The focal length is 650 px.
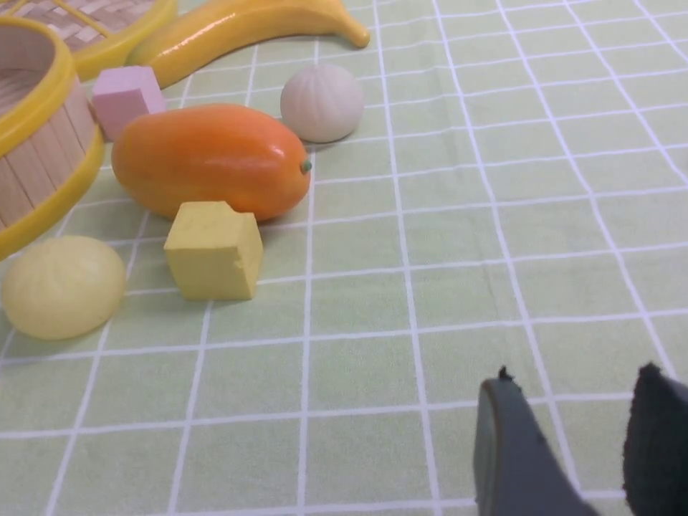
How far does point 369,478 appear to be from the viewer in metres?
0.237

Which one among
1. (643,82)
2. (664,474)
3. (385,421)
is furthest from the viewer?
(643,82)

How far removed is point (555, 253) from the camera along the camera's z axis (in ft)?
1.013

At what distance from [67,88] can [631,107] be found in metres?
0.323

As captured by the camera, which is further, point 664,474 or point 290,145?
point 290,145

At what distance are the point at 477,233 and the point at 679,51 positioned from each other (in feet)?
0.695

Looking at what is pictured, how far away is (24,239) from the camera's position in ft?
1.174

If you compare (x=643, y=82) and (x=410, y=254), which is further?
(x=643, y=82)

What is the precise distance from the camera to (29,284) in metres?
0.282

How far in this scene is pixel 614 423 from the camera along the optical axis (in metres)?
0.244

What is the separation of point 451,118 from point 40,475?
289 millimetres

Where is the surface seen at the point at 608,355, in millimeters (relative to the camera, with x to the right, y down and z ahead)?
(106, 39, 266)

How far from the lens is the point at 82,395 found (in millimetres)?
278

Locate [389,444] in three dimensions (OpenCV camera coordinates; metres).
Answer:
(0.017, 0.071, 0.246)

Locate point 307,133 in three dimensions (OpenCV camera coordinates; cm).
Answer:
(-2.2, -7.2, 37.9)

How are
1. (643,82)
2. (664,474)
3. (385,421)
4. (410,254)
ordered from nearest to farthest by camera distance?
(664,474) → (385,421) → (410,254) → (643,82)

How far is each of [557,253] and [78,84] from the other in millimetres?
289

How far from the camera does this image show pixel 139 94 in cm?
39.7

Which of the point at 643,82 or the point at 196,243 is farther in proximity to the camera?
the point at 643,82

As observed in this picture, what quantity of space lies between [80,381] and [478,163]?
23.3 centimetres

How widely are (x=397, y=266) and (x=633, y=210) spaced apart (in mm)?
119

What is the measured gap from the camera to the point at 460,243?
32.0 cm

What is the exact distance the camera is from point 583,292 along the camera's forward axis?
29.0 centimetres
